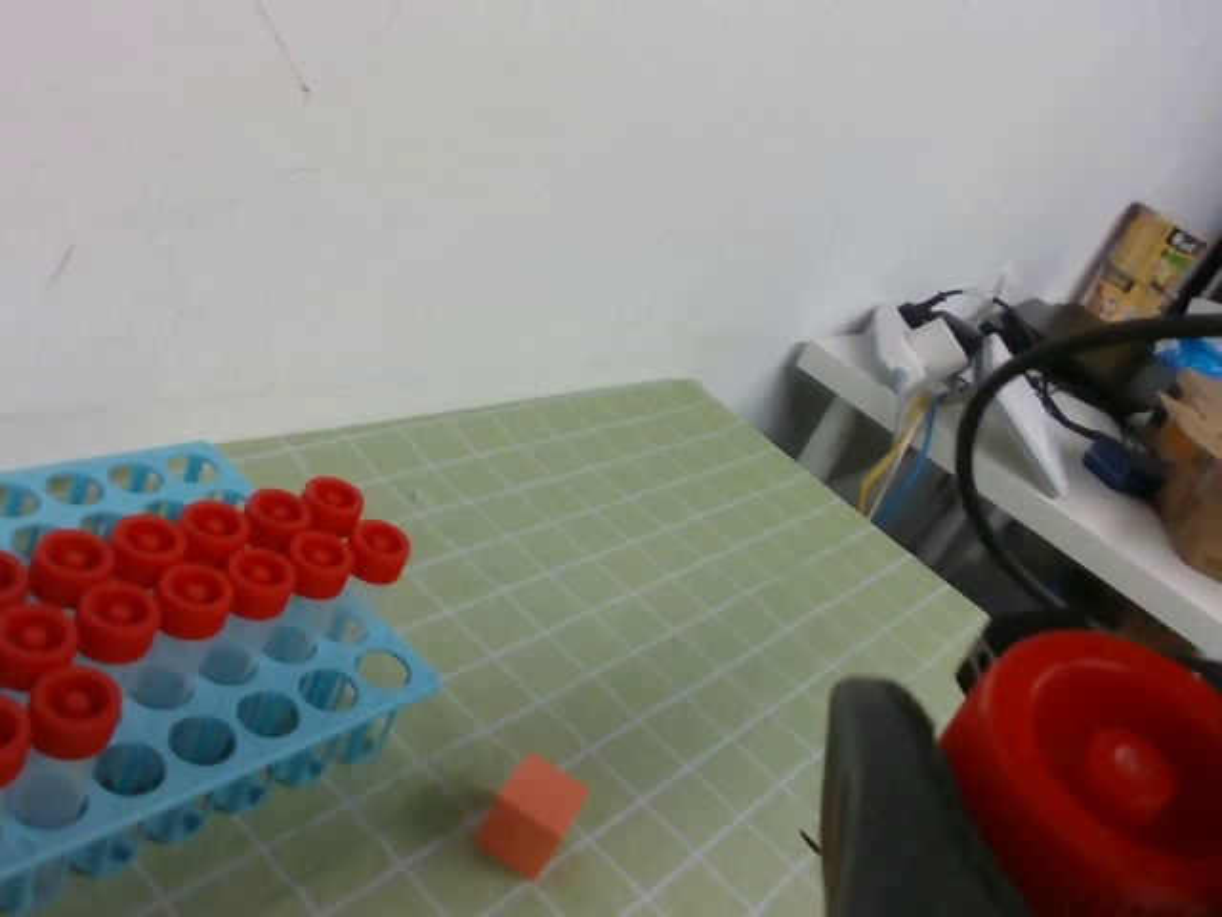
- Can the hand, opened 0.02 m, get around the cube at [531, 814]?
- no
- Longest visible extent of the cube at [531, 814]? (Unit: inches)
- 1.9 in
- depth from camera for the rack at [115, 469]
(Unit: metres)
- 0.577 m
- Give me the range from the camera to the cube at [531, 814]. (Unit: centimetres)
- 51.8 cm
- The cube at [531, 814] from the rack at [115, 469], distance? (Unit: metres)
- 0.266 m
